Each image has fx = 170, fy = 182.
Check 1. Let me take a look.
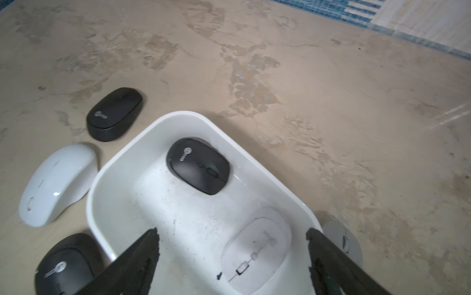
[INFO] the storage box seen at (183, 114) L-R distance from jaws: 0.07 m left
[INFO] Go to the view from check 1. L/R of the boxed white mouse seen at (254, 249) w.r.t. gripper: right
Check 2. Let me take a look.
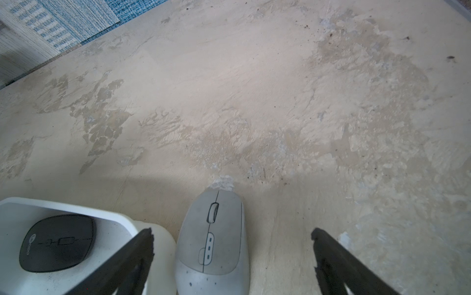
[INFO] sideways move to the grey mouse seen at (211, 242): 0.02 m left
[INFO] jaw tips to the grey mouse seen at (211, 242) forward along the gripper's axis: 0.03 m
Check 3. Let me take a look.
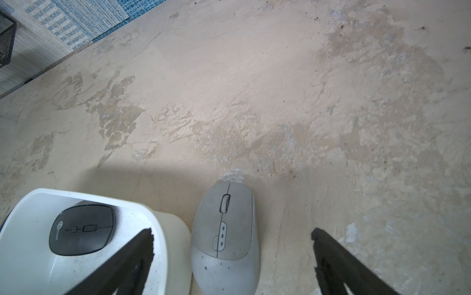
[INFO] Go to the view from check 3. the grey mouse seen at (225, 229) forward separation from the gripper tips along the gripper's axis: 0.04 m
